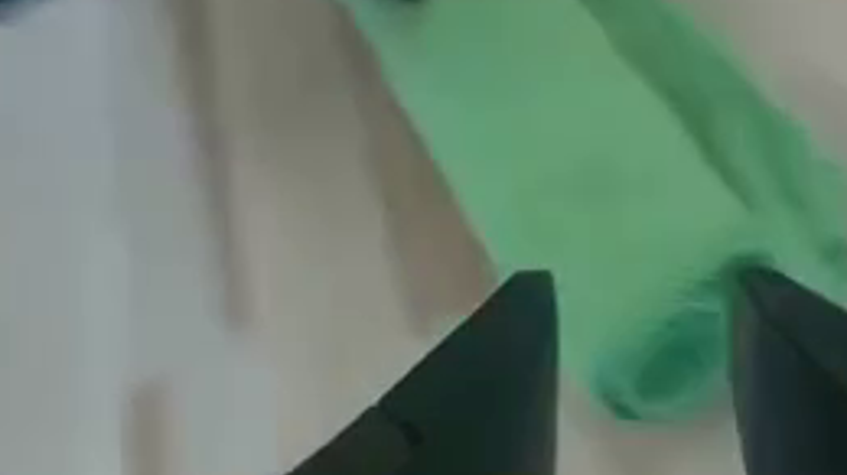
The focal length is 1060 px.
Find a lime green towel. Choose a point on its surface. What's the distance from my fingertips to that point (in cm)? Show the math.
Where the fingertips would meet: pixel (643, 305), depth ≈ 10.9 cm
Lime green towel: pixel (636, 174), depth ≈ 23.0 cm
Ahead = object depth - fingertip depth = 23.0 - 10.9 = 12.1 cm
Right of the fingertips ≈ 1.0 cm
Down from the fingertips ≈ -0.8 cm
Straight-line distance = √(ahead² + right² + down²) = √(12.1² + 1.0² + (-0.8)²) = 12.2 cm
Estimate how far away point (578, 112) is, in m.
0.246
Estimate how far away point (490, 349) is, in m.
0.084
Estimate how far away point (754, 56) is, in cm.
25.5
